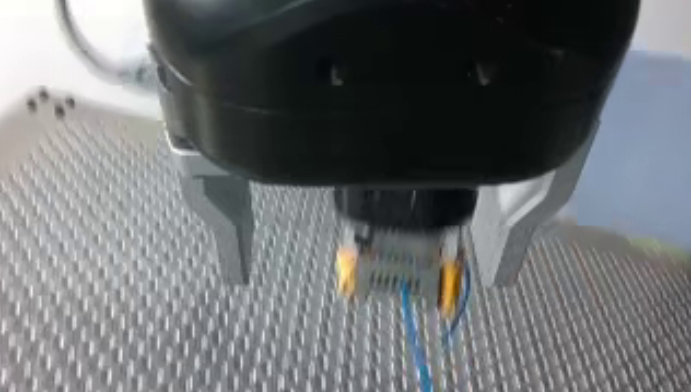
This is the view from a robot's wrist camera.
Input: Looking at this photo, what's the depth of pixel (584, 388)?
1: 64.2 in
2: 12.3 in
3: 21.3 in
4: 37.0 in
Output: 3: 21.3 in
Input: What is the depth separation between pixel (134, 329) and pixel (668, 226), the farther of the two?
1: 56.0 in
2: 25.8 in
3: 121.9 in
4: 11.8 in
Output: 2: 25.8 in
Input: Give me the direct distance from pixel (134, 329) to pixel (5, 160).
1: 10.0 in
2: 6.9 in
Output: 1: 10.0 in
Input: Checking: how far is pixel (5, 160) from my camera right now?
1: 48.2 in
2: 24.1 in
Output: 2: 24.1 in
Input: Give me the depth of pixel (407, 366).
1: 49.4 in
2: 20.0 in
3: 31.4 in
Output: 2: 20.0 in
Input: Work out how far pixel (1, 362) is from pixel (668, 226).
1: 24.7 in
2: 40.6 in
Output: 2: 40.6 in
